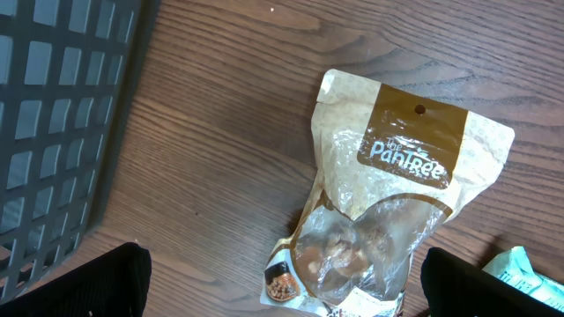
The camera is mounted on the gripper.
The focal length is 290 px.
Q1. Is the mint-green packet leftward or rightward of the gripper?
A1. Right.

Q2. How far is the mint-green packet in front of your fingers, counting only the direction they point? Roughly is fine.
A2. Around 9 centimetres.

